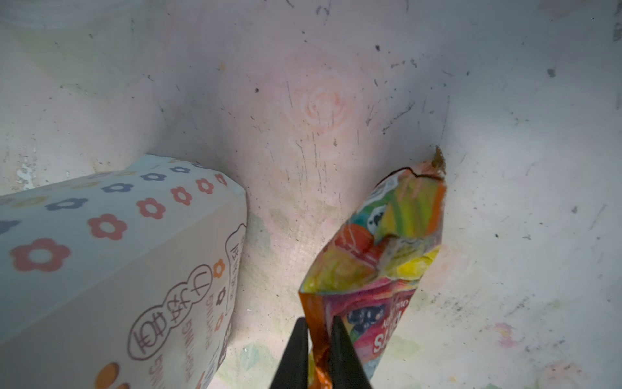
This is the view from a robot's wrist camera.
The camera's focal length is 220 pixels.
Question: For this image, is the camera closer to the point at (143, 216) or not, when compared with the point at (544, 367)?
Answer: yes

Question: Which is nearest the camera out of the point at (385, 331) and the point at (131, 143)? Answer in a sentence.
Answer: When the point at (385, 331) and the point at (131, 143) are compared by distance to the camera, the closer is the point at (385, 331).

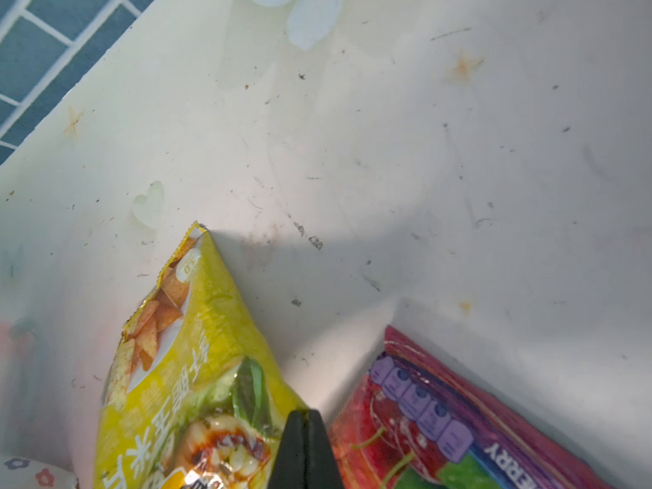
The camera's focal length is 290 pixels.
Question: For this image, is the camera closer to the point at (529, 221) or not, when compared with the point at (60, 325)?
Answer: yes

Question: Which is nearest the camera out of the point at (549, 191) and the point at (274, 207)? Answer in a sentence.
Answer: When the point at (549, 191) and the point at (274, 207) are compared by distance to the camera, the closer is the point at (549, 191).

